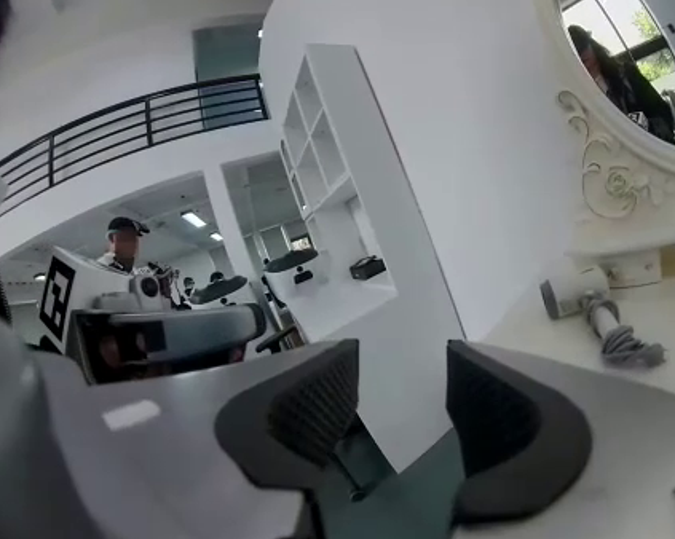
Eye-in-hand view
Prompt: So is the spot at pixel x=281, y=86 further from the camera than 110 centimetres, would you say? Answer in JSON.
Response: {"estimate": true}

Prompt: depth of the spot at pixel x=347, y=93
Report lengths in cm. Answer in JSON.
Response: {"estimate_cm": 82.8}

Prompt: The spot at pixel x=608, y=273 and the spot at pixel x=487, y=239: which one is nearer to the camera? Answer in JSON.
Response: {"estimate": "spot at pixel x=608, y=273"}

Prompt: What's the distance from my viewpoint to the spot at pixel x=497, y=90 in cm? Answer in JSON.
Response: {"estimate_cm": 39.3}

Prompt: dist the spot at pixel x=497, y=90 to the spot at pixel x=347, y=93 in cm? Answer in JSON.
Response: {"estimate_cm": 63.4}

